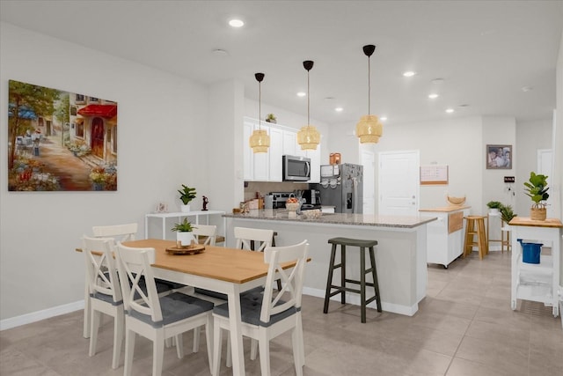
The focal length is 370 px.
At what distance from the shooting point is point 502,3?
2.87 meters

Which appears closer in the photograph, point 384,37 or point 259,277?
point 259,277

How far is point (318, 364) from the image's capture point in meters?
2.54

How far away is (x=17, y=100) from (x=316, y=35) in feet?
9.08

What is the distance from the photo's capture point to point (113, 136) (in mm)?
3959

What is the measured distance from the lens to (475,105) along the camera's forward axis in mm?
6227

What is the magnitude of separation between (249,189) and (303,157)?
1.17 meters

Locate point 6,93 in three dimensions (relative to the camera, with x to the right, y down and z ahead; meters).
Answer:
(-2.40, -0.82, 3.20)

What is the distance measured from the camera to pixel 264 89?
528 cm

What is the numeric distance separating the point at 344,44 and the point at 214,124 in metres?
2.13

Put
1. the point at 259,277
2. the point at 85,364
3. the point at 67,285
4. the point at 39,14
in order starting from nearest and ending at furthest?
1. the point at 259,277
2. the point at 85,364
3. the point at 39,14
4. the point at 67,285

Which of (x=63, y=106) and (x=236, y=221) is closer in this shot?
(x=63, y=106)

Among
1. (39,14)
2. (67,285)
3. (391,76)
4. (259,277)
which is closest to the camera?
(259,277)

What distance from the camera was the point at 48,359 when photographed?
8.57 ft

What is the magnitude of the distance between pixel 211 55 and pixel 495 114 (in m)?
5.73

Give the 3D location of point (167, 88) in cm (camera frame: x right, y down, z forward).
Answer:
(-141, -123, 454)

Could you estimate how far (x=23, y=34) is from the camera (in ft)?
10.8

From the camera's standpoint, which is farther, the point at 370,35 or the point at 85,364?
the point at 370,35

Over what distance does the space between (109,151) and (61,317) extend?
5.56 ft

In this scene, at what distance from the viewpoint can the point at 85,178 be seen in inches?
146

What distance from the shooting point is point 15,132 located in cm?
323

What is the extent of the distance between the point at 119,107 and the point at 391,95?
12.6 feet

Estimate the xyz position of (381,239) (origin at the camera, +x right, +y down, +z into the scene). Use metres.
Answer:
(1.01, 0.51, 3.69)
